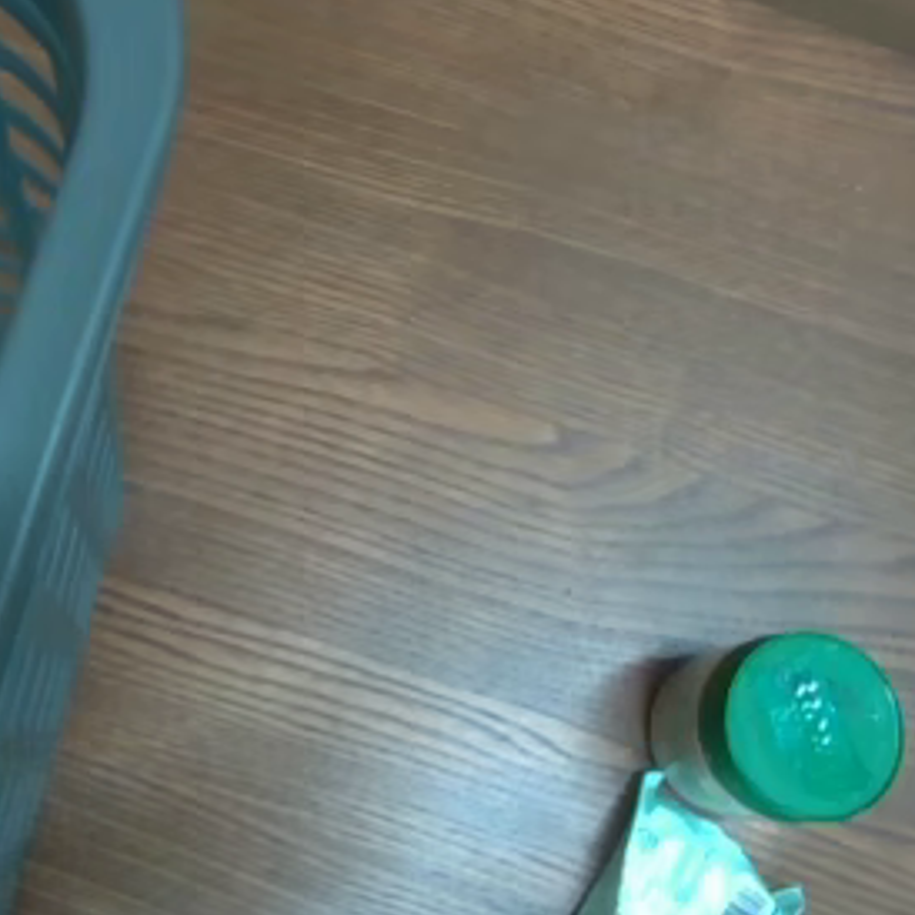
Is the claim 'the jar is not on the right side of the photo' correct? no
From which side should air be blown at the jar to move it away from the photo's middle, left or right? left
